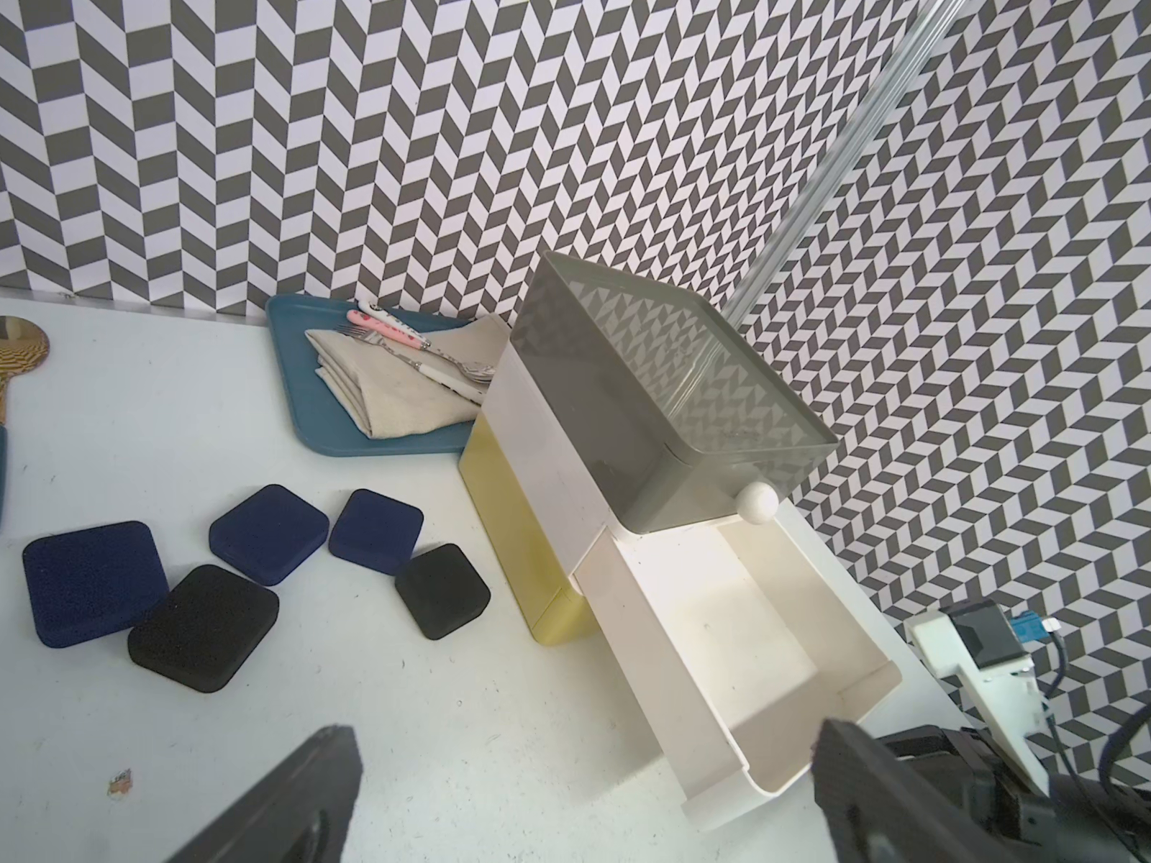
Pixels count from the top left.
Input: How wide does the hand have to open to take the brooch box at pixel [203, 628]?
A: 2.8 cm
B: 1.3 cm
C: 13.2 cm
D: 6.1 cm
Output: D: 6.1 cm
